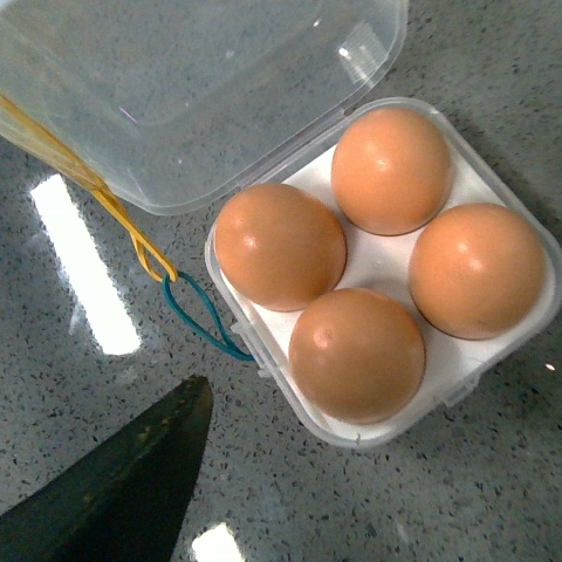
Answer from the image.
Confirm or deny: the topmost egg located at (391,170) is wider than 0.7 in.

Yes.

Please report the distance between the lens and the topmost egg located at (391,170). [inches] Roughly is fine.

About 6 in.

